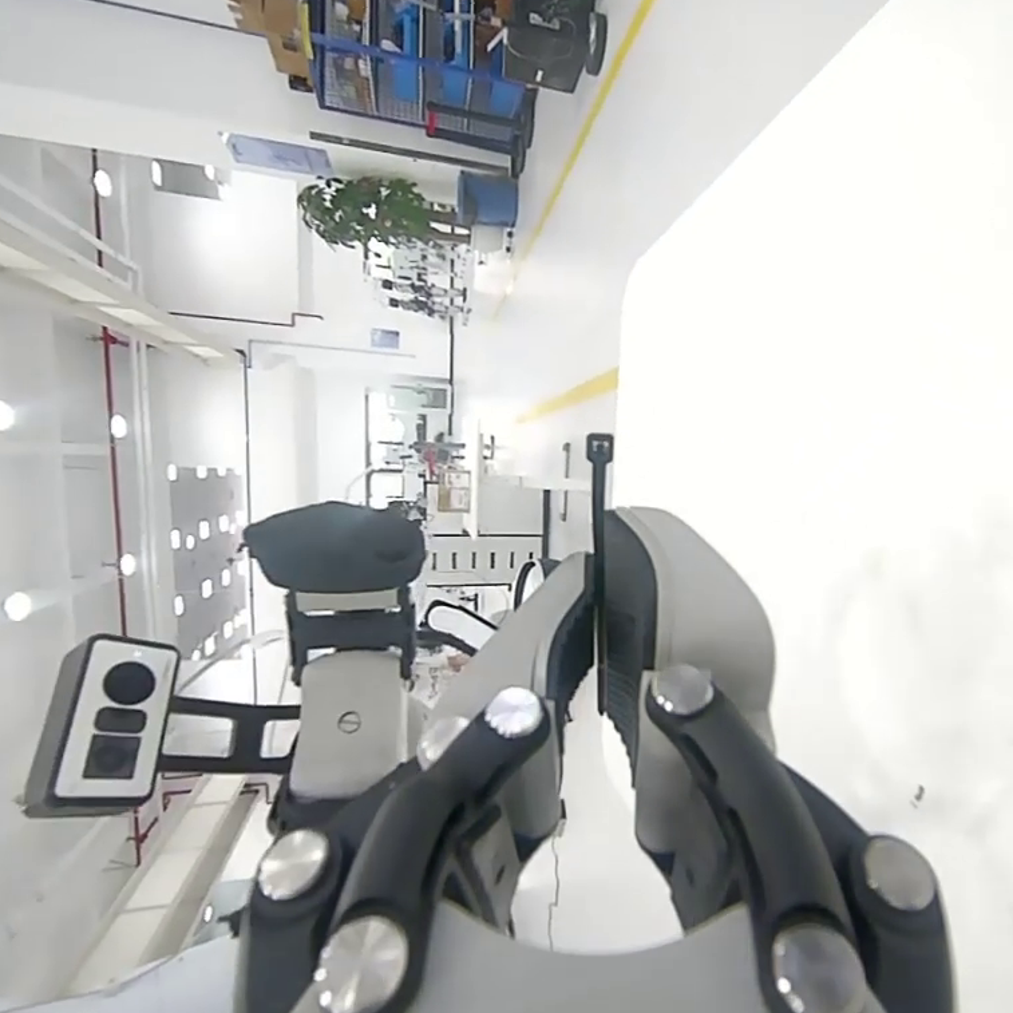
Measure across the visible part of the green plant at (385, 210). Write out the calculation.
Actual span ≈ 121.8 cm
Endpoints: (302, 214), (450, 207)
Apparent span = √((450 - 302)² + (214 - 207)²) = 148 px
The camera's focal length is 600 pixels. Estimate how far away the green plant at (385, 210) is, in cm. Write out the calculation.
Depth = focal length × actual span / apparent span = 600 × 121.8 / 148 = 493.8 cm
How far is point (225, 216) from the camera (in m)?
5.954
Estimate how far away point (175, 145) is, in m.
4.176
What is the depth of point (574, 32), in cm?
290.2
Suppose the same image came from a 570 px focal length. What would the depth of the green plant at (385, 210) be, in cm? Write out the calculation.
Depth = focal length × actual span / apparent span = 570 × 121.8 / 148 = 469.1 cm
